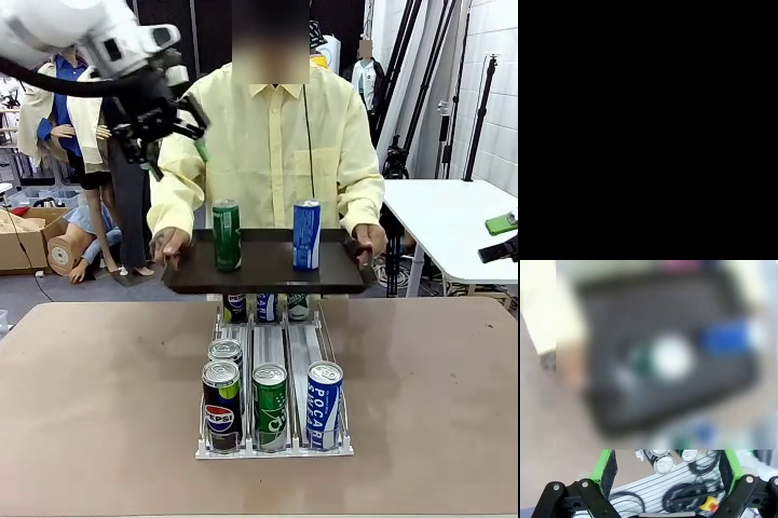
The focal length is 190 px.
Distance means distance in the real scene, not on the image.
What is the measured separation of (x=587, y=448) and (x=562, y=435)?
8.2 centimetres

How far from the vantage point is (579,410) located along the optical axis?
51.0 centimetres

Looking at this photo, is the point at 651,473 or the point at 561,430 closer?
the point at 561,430

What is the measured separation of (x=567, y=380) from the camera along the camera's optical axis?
1.606 ft

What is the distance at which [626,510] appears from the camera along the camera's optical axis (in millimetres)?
759

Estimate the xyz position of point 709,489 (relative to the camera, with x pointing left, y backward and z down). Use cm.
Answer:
(-32.1, -88.1, 51.6)

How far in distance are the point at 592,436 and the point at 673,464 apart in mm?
240

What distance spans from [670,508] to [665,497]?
0.077 m

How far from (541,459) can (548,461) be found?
0.89 inches

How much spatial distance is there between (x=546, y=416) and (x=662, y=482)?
22.74 inches

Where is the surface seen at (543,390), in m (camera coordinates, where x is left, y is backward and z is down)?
(0.284, -0.472, 0.003)

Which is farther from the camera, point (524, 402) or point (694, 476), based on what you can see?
point (694, 476)

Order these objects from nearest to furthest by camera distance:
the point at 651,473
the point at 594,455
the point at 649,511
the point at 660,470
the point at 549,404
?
the point at 660,470
the point at 549,404
the point at 594,455
the point at 651,473
the point at 649,511

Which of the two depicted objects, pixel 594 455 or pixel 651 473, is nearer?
pixel 594 455

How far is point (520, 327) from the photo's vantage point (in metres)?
0.428

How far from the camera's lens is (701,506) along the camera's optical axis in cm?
85.5

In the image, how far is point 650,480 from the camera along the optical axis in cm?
78.0

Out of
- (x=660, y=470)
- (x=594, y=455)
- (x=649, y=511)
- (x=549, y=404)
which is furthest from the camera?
(x=649, y=511)

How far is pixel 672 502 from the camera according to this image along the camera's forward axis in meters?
0.797

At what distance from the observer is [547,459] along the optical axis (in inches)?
19.60

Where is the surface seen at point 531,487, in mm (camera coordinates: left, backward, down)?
(374, -490, 317)

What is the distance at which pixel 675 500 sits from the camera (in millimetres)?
792

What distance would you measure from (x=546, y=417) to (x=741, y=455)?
88.2cm
